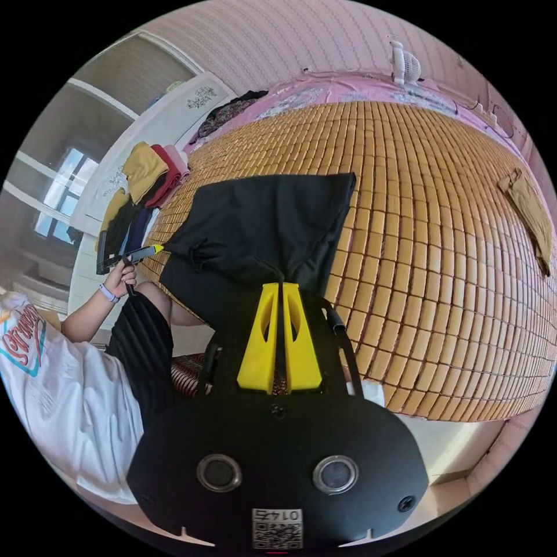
- Does the point at (x=418, y=292) appear deeper in the image than the point at (x=187, y=296)? Answer yes or no.
- no
- Give me the depth of the point at (x=319, y=260). I need it in cm.
- 24.8 cm
- how far apart the point at (x=277, y=203) and the point at (x=354, y=415)
I need it in cm.
- 33.9 cm
- Depth reading at the point at (x=277, y=203), in cm?
- 30.6 cm
- How far into the scene is the point at (x=155, y=274), counting from the camera, in cm?
- 50.0 cm
- The point at (x=354, y=415): less than 2 cm from camera? Answer yes or no.
- no
- What is the depth value of the point at (x=316, y=273), in cm?
- 24.8 cm
